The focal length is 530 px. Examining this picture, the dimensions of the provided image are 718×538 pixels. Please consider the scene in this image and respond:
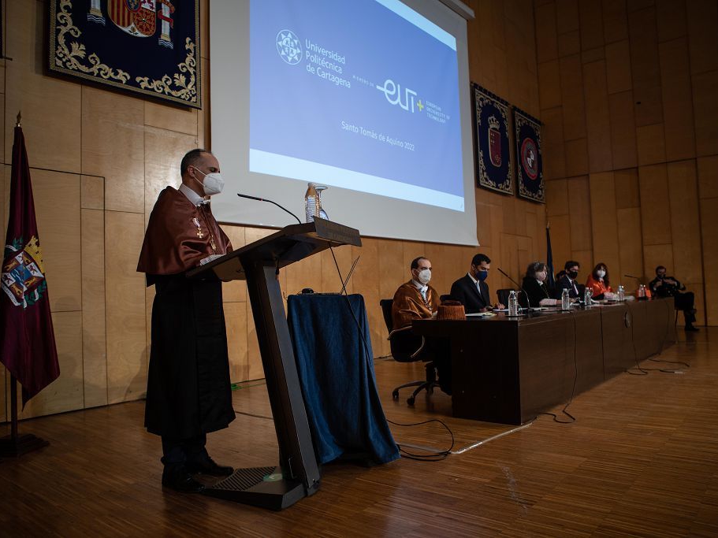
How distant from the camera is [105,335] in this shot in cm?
373

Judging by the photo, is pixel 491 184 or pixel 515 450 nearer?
pixel 515 450

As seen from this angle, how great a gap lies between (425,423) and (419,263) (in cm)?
121

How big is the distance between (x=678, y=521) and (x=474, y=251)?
20.2 ft

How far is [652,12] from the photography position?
353 inches

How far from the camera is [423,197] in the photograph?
21.0 feet

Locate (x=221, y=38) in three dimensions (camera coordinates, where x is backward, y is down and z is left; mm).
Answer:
(-4345, -1877, 1114)

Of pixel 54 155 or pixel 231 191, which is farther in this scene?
pixel 231 191

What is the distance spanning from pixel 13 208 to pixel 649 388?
4.10m

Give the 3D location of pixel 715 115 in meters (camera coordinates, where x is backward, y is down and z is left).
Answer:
(-8.42, -2.44, -5.65)

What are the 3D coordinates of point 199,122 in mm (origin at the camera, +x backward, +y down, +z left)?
(-4378, -1200, 1310)

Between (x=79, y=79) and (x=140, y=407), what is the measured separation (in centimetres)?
229

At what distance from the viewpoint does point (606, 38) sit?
372 inches

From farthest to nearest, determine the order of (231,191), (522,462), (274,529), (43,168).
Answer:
(231,191)
(43,168)
(522,462)
(274,529)

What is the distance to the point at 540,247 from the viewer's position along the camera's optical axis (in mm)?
9770

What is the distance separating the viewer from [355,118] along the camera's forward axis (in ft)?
17.5

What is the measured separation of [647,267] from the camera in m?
8.95

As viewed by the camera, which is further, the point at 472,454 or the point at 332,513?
the point at 472,454

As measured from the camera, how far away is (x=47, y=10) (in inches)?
138

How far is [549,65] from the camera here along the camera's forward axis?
10049mm

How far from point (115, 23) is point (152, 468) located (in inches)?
122

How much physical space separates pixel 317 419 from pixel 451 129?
5.56 m

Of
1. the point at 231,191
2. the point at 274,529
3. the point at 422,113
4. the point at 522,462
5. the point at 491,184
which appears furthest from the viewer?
the point at 491,184
